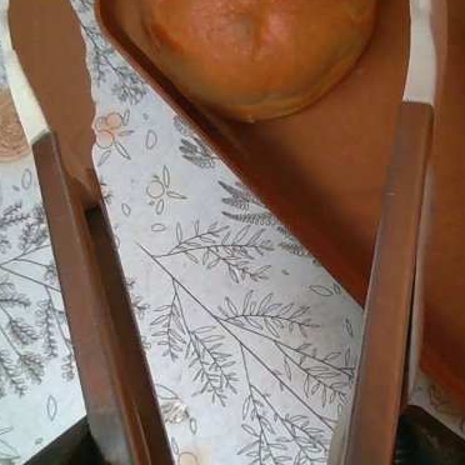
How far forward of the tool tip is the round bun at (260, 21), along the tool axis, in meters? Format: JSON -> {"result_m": 0.119}
